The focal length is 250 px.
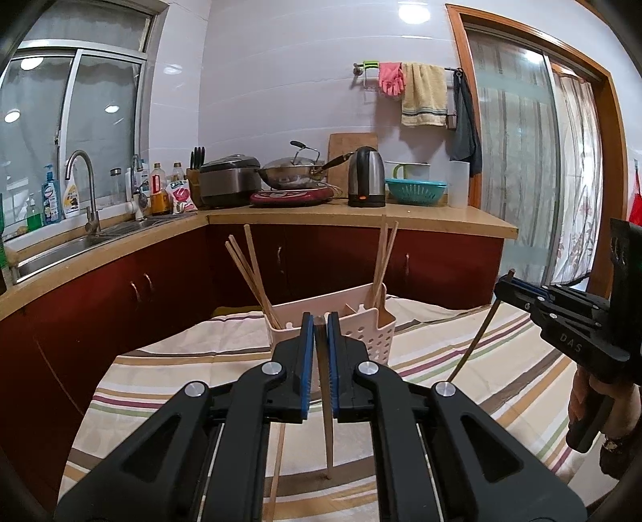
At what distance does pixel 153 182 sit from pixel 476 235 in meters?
1.401

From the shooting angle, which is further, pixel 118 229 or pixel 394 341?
pixel 118 229

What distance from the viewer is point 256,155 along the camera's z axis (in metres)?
1.375

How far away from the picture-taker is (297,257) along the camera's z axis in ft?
2.829

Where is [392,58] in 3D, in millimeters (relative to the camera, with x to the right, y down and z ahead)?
(388, -1094, 974)

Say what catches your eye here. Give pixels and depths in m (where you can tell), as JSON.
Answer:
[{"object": "pale wooden chopstick", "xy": [328, 434]}, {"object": "striped cloth", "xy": [181, 361], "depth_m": 0.391}]

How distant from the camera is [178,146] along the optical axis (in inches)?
50.76

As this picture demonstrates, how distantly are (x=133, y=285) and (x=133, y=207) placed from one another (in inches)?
24.87

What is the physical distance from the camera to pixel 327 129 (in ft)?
3.996

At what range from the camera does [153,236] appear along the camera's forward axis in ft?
2.159

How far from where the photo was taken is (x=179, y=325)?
2.535 feet

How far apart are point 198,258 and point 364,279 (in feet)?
2.068

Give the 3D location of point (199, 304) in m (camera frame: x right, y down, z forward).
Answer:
(-0.485, 0.180, 0.892)

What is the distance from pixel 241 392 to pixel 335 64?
1.519 meters

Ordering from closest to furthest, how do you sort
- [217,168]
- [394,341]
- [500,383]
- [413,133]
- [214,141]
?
[500,383] < [394,341] < [217,168] < [413,133] < [214,141]

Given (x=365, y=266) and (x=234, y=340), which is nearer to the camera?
(x=234, y=340)

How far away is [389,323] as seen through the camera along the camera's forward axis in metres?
0.344

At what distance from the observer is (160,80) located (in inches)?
38.71
